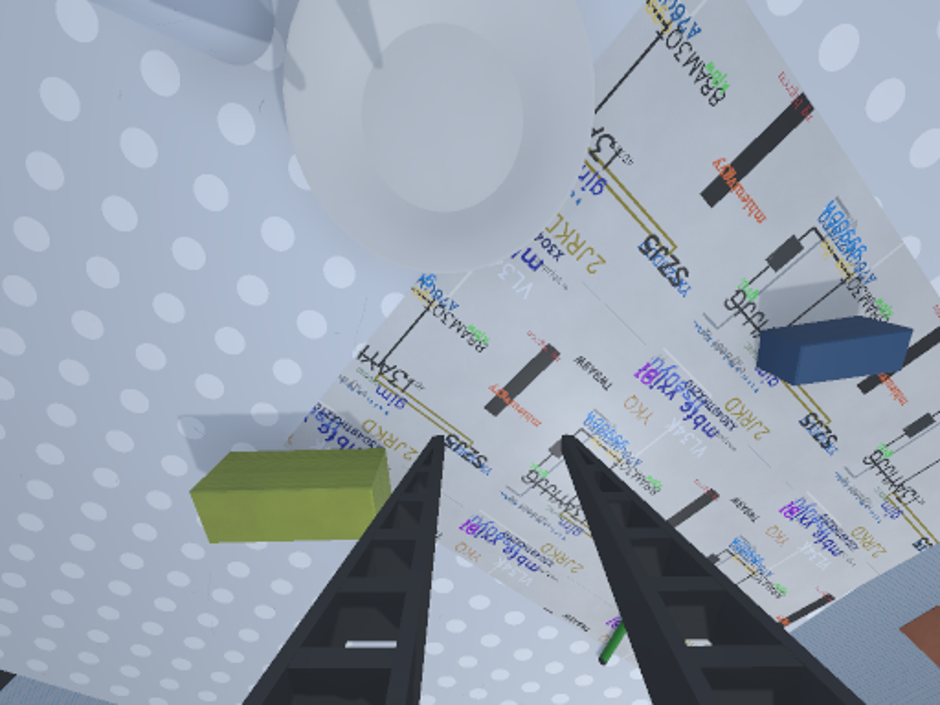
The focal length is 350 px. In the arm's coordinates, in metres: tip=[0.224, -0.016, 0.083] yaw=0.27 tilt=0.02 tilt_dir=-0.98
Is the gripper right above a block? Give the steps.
Block: at (292, 494)
Spot straight below the gripper: (482, 315)
Offset right in the picture ≈ -0.140 m
Offset up in the picture ≈ -0.121 m
Picture right, in the arm's axes = (cos(yaw), sin(yaw)) = (cos(0.27), sin(0.27)) = (0.964, 0.267)
Picture up, in the arm's axes = (-sin(yaw), cos(yaw)) = (-0.267, 0.964)
Move = offset right × picture right + offset up × picture up = -0.140 × (0.964, 0.267) + (-0.121) × (-0.267, 0.964) = (-0.103, -0.154) m
New position = tip + move = (0.224, -0.016) + (-0.103, -0.154) = (0.121, -0.170) m
Distance to move = √((-0.103)² + (-0.154)²) = 0.185 m
Lined up (within 0.02 m)? 0.185 ≥ 0.02, so no
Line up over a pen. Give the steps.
Pen: at (612, 645)
Spot straight below the gripper: (482, 315)
Offset right in the picture ≈ 0.146 m
Offset up in the picture ≈ -0.373 m
Picture right, in the arm's axes = (cos(yaw), sin(yaw)) = (cos(0.27), sin(0.27)) = (0.964, 0.267)
Picture up, in the arm's axes = (-sin(yaw), cos(yaw)) = (-0.267, 0.964)
Move = offset right × picture right + offset up × picture up = 0.146 × (0.964, 0.267) + (-0.373) × (-0.267, 0.964) = (0.240, -0.321) m
New position = tip + move = (0.224, -0.016) + (0.240, -0.321) = (0.464, -0.337) m
Distance to move = √(0.240² + (-0.321)²) = 0.401 m
Already lined up (within 0.02 m)? 0.401 ≥ 0.02, so no
